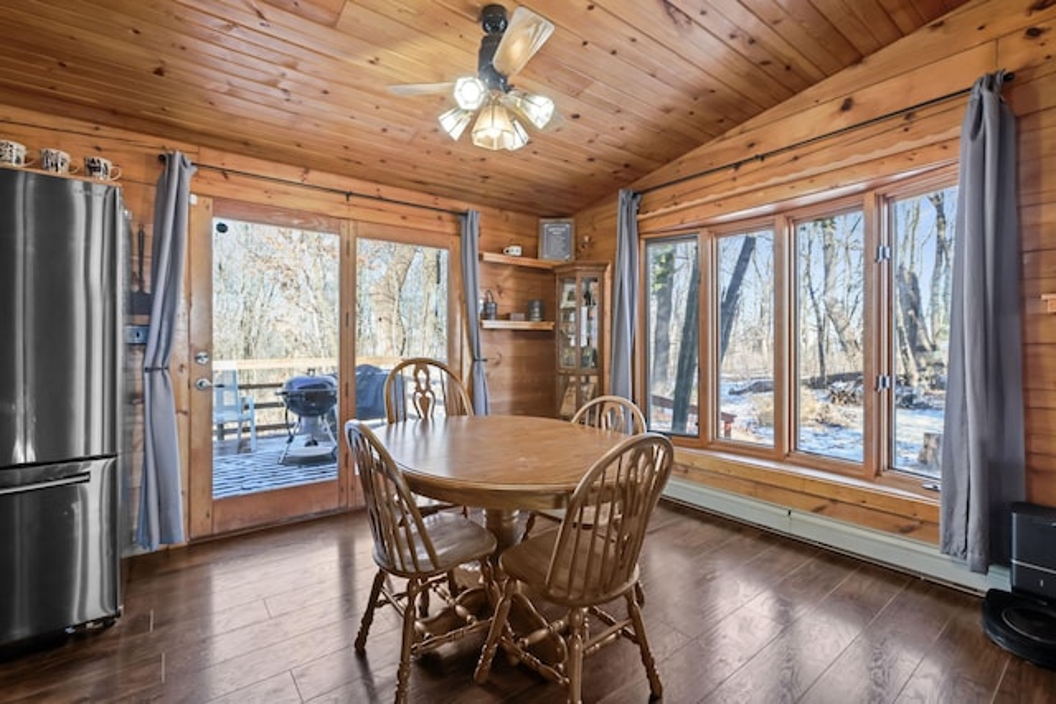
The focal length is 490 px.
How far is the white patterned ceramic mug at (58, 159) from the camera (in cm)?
231.2
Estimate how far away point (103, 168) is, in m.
2.438
